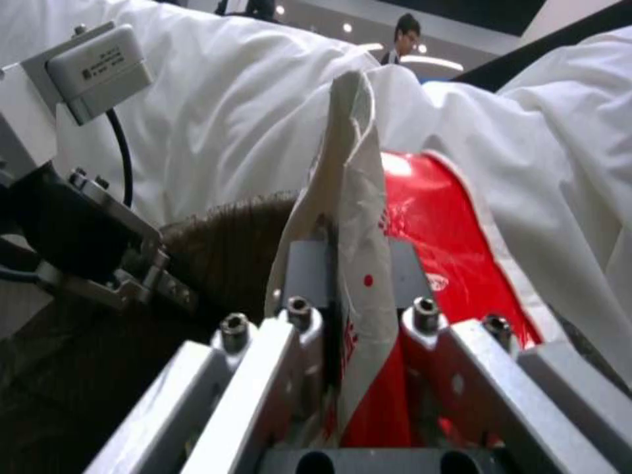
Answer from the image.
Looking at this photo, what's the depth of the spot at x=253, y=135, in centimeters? 32.2 centimeters
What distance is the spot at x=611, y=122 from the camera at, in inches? 9.4 inches
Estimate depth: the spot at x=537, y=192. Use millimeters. 246 millimeters
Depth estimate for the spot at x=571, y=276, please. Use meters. 0.232 meters
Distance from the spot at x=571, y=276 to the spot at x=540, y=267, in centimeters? 2.0 centimeters
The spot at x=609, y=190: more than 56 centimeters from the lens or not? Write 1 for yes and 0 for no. 0
